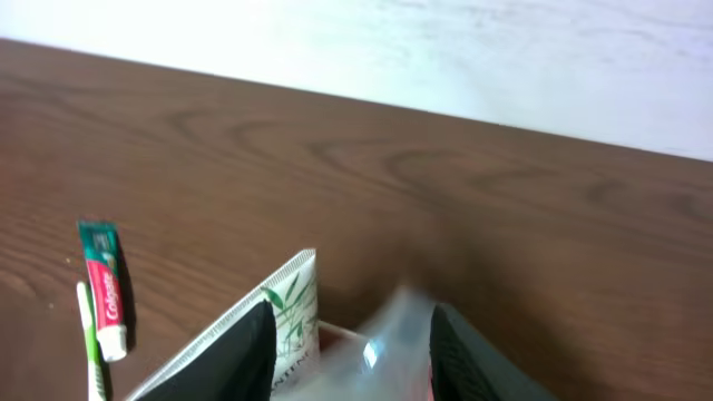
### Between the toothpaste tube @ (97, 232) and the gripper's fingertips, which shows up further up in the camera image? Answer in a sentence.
In the camera image, the toothpaste tube @ (97, 232) appears further up.

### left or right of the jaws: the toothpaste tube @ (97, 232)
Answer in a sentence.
For alignment with the toothpaste tube @ (97, 232), the direction of travel is left.

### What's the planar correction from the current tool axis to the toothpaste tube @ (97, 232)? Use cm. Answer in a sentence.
The alignment correction needed for the toothpaste tube @ (97, 232) in the gripper's frame is 26.2cm to the left and 11.1cm down.

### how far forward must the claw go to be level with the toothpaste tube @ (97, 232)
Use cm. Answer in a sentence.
In the pointing direction, the distance still to close between the jaws and the toothpaste tube @ (97, 232) is 24.4cm.

